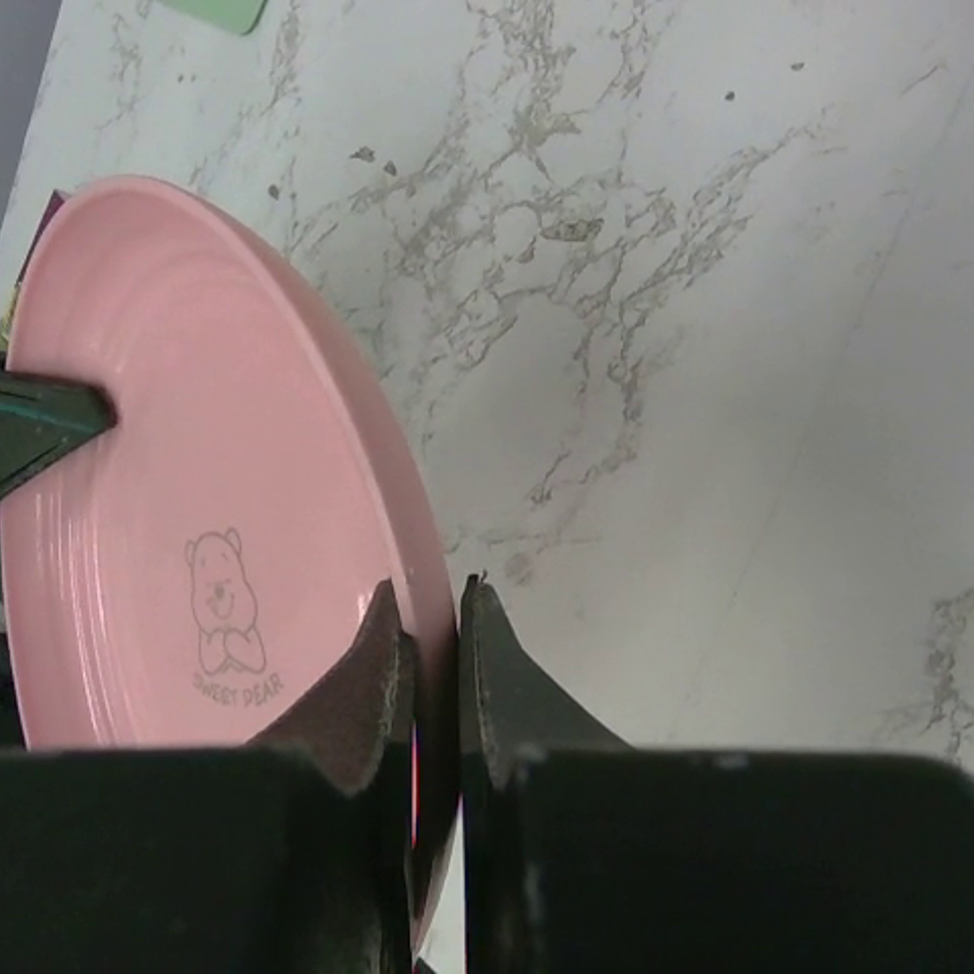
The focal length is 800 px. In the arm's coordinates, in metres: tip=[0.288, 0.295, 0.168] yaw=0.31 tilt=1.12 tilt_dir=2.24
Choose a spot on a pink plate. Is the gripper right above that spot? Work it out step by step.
Pink plate: pixel (197, 563)
Spot straight below the gripper: (702, 597)
Gap right in the image ≈ -0.087 m
Gap up in the image ≈ 0.009 m
Image right, in the arm's axes = (cos(yaw), sin(yaw)) = (cos(0.31), sin(0.31)) = (0.952, 0.305)
Image up, in the arm's axes = (-sin(yaw), cos(yaw)) = (-0.305, 0.952)
Move = gap right × image right + gap up × image up = -0.087 × (0.952, 0.305) + 0.009 × (-0.305, 0.952) = (-0.086, -0.018) m
Goal = tip + move = (0.288, 0.295) + (-0.086, -0.018) = (0.202, 0.277) m
Distance to move = √((-0.086)² + (-0.018)²) = 0.088 m
Lined up (within 0.02 m)? 0.088 ≥ 0.02, so no
